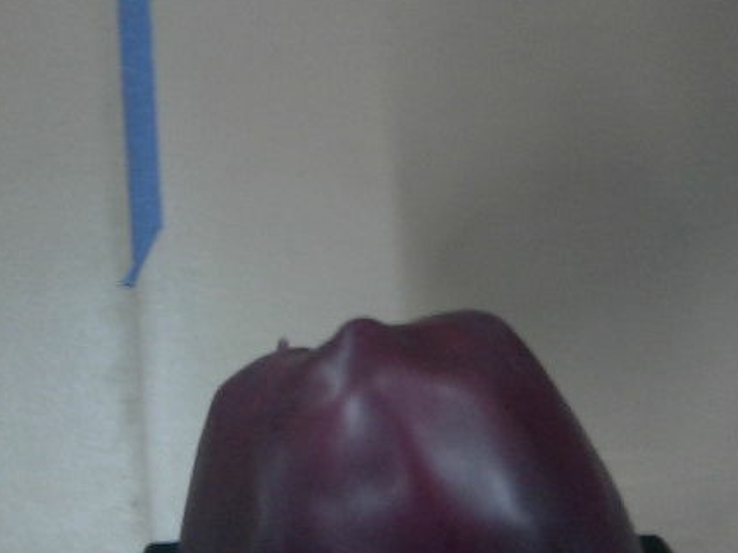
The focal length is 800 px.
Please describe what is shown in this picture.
A glossy, dark purple-maroon object resembling a fruit or vegetable appears in the foreground at the bottom of the view, in front of a plain beige surface bearing a strip of blue tape.
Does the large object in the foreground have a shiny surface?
Yes, its surface is shiny.
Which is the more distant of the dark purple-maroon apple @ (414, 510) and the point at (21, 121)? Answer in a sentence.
Between the dark purple-maroon apple @ (414, 510) and the point at (21, 121), the greater distance from the camera belongs to the point at (21, 121).
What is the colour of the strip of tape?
Blue
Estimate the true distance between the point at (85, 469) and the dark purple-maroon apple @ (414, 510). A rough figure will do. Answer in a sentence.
The direct distance between the point at (85, 469) and the dark purple-maroon apple @ (414, 510) works out to 0.14 m.
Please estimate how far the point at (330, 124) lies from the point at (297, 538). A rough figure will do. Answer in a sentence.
The estimated distance from the point at (297, 538) to the point at (330, 124) is 0.12 m.
